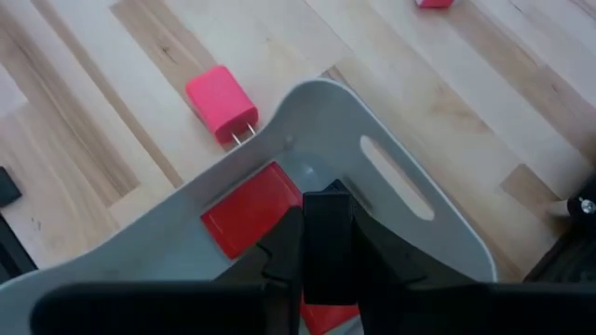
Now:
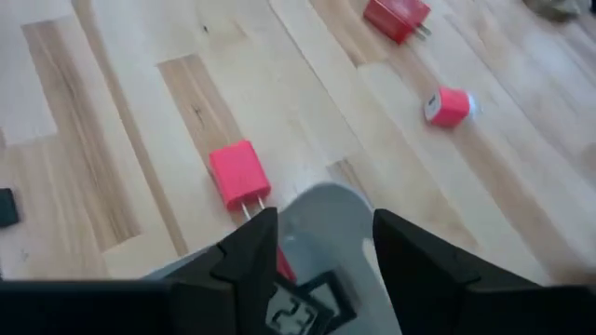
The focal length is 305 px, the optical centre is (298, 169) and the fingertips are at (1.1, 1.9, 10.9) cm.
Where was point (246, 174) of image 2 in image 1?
[227, 100]
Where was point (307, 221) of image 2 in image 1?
[300, 133]
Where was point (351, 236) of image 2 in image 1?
[349, 139]
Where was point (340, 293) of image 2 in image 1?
[351, 201]
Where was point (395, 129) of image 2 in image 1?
[383, 22]
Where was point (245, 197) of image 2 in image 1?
[232, 125]
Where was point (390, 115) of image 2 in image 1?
[376, 8]
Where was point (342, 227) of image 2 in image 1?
[336, 131]
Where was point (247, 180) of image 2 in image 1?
[229, 106]
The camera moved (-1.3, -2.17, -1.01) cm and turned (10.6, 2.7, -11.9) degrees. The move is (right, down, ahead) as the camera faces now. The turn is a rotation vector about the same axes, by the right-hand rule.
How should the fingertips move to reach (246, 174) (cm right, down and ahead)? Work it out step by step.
Match in image 1: (227, 100)
Lens distortion: small
With the camera's turn undone = (227, 100) rotated by (-10.6, -2.7, 11.9) degrees = (224, 142)
Disparity in y = 142 - 174 = -32 px
Pixels from centre = 142 - 169 = -27 px
Depth = (focal length * move down - pixels from centre * move ahead) / disparity = (305 * (-2.17) - (-27) * (-1.01)) / (-32) = (-661.85 - 27.27) / (-32) = -689.12 / (-32) = 21.5 cm
Right of the camera = (x - centre x) * depth / focal length = (246 - 298) * 21.5 / 305 = -3.7 cm
Down from the camera = (y - centre y) * depth / focal length = (174 - 169) * 21.5 / 305 = 0.4 cm
From the fingertips = (right, down, depth) - fingertips = (-3.7, 0.4, 21.5) - (1.1, 1.9, 10.9) = (-4.8, -1.5, 10.6) cm
If I closed now, would that point be between the fingertips? no
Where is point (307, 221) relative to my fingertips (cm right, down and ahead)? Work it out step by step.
Match in image 1: (300, 133)
Lens distortion: small
With the camera's turn undone = (300, 133) rotated by (-10.6, -2.7, 11.9) degrees = (287, 189)
Disparity in y = 189 - 221 = -32 px
Pixels from centre = 189 - 169 = 20 px
Depth = (focal length * move down - pixels from centre * move ahead) / disparity = (305 * (-2.17) - 20 * (-1.01)) / (-32) = (-661.85 - (-20.2)) / (-32) = -641.65 / (-32) = 20.1 cm
Right of the camera = (x - centre x) * depth / focal length = (307 - 298) * 20.1 / 305 = 0.6 cm
Down from the camera = (y - centre y) * depth / focal length = (221 - 169) * 20.1 / 305 = 3.4 cm
From the fingertips = (right, down, depth) - fingertips = (0.6, 3.4, 20.1) - (1.1, 1.9, 10.9) = (-0.5, 1.5, 9.2) cm
If I closed now, would that point be between the fingertips? no
